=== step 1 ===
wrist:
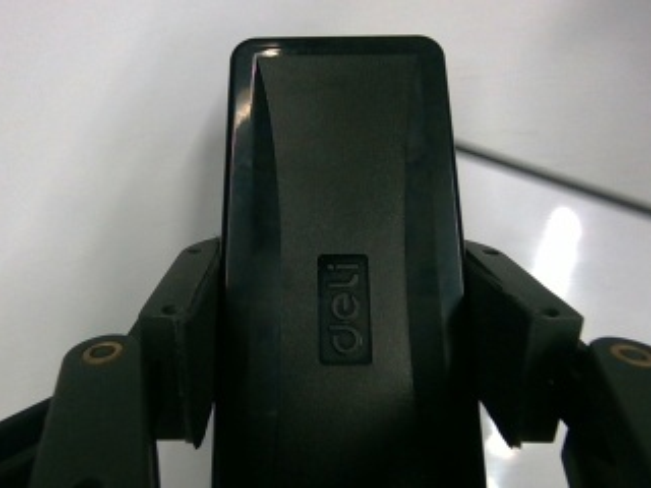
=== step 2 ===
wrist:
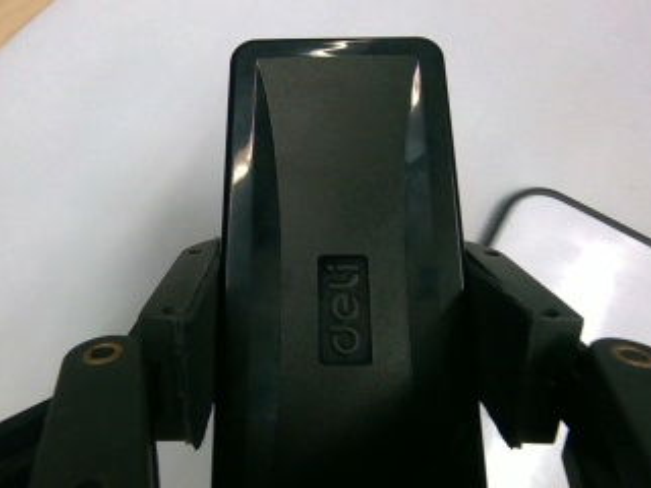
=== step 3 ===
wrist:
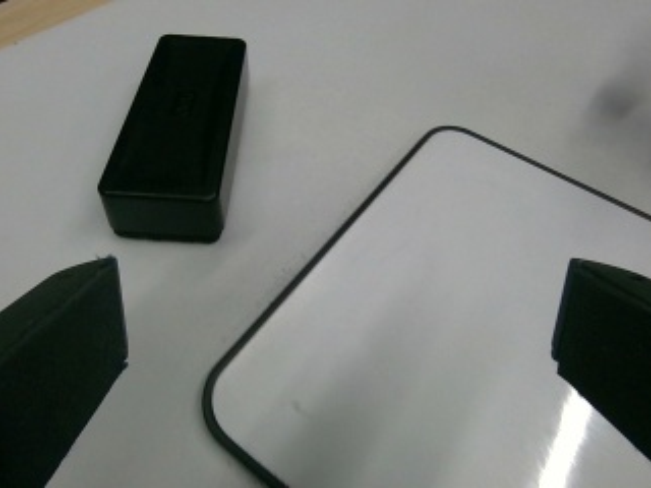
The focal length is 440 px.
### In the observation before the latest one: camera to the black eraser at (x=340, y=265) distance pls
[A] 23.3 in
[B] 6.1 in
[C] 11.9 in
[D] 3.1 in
D

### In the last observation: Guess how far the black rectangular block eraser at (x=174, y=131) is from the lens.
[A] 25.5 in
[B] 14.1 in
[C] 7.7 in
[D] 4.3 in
C

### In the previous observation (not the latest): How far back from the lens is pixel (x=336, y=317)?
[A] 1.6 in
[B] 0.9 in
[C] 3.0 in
C

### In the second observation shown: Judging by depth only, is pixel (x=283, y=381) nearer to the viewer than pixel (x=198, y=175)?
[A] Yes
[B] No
A

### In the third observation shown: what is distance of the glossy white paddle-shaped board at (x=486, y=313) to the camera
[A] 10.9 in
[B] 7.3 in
B

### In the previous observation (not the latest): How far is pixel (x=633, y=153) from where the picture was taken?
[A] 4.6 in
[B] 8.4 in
B

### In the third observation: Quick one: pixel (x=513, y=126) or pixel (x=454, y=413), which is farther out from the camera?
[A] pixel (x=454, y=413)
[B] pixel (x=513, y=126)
B

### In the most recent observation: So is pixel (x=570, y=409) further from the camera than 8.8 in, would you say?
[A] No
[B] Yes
A

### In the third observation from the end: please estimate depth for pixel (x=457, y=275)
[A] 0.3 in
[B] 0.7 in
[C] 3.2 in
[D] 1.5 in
C

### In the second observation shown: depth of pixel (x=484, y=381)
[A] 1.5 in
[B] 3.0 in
B

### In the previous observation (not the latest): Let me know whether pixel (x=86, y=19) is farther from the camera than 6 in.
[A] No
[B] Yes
B

